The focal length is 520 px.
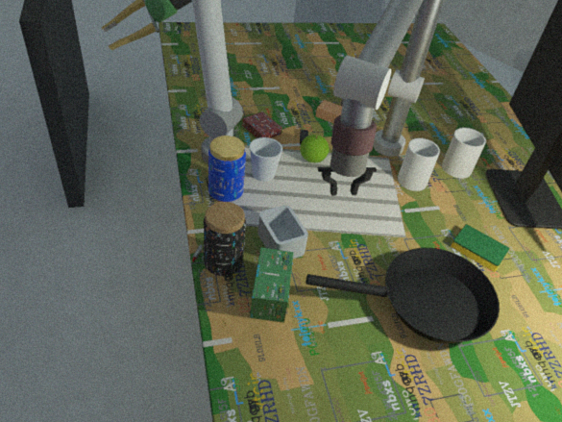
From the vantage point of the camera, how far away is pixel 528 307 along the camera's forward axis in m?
1.116

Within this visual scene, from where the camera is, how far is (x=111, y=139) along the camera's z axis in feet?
8.235

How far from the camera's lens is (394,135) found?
1.417m

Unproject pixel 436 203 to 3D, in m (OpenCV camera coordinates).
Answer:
(0.402, -0.020, 1.329)

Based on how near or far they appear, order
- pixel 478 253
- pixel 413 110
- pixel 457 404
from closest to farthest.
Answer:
pixel 457 404
pixel 478 253
pixel 413 110

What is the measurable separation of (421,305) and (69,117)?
1.544 meters

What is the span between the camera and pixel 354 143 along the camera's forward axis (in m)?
0.865

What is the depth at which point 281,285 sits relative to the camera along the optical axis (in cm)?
100.5

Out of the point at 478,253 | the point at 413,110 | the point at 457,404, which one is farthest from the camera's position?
the point at 413,110

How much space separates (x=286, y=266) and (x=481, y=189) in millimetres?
655

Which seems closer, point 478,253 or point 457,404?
point 457,404

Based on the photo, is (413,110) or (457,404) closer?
(457,404)

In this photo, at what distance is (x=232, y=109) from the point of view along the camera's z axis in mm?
1270

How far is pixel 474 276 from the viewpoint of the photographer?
1.125m

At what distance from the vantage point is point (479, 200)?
4.443 ft

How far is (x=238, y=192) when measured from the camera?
4.085ft

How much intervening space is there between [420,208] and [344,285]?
15.32 inches

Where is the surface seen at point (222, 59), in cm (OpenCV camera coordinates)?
(-13.0, -33.9, 116.9)

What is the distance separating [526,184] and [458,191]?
0.168m

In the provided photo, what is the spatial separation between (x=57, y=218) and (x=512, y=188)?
1696 millimetres

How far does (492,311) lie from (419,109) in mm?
791

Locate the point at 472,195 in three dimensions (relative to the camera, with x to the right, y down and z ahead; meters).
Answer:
(0.508, -0.041, 1.365)
